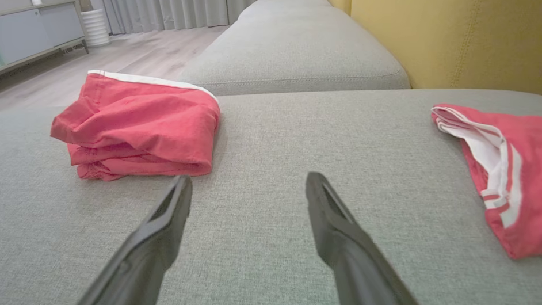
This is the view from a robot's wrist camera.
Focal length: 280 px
How much larger is the depth of the spot at pixel 387,56 than that of the spot at pixel 12,292? Reply in plain English.
=> The depth of the spot at pixel 387,56 exceeds that of the spot at pixel 12,292 by 53.8 cm.
The spot at pixel 239,246 is how far from the camera? Reply in plain English.
=> Measured from the camera, the spot at pixel 239,246 is 19.6 cm away.
I'd like the distance from the camera to the spot at pixel 175,61. Reply in plain English.
=> The distance between the lens and the spot at pixel 175,61 is 225.6 cm.
Is the spot at pixel 241,83 nearer than 140 cm to the camera or not? Write 1 for yes and 0 for no.
=> 1
